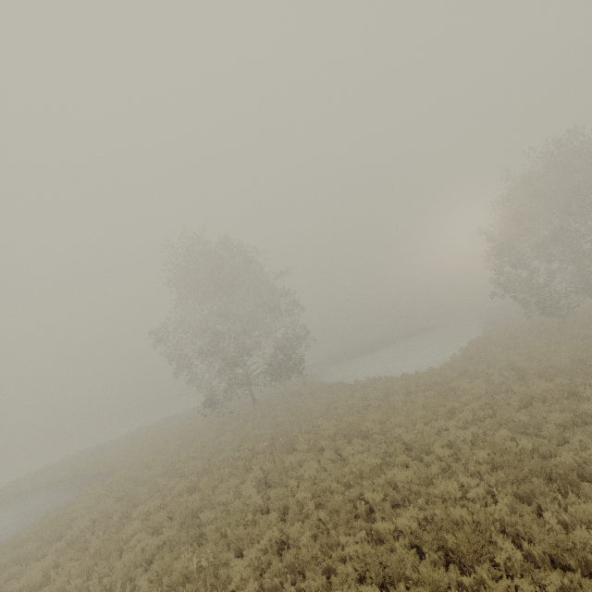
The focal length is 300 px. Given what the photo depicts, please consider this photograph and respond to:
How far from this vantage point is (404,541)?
684 cm

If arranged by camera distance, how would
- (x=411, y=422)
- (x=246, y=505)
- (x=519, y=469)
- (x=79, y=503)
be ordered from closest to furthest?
(x=519, y=469)
(x=246, y=505)
(x=411, y=422)
(x=79, y=503)

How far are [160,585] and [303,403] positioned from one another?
1686 centimetres

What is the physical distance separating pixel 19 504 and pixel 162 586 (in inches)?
909

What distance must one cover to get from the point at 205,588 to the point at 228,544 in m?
2.24

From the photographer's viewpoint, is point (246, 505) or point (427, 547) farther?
point (246, 505)

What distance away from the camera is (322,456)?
506 inches

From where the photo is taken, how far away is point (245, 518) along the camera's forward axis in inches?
381

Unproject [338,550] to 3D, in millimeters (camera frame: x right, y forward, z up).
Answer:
(1004, 7059, -6077)

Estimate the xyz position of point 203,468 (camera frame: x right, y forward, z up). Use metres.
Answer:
(-4.98, 15.87, -9.25)

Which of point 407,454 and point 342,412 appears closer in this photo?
point 407,454

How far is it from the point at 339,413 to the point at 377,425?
4.60 m

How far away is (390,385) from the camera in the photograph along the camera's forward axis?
2178 cm

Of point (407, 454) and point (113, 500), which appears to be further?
point (113, 500)

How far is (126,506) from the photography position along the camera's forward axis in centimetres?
1346

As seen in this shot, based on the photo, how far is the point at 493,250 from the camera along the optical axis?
28359 millimetres

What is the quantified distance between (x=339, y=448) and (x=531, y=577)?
8.64 m

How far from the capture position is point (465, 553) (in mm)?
5781

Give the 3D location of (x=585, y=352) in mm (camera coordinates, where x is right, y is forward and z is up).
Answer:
(15001, 15312, -2943)

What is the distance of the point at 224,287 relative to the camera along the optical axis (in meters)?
28.2

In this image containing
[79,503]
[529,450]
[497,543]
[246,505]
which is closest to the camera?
[497,543]
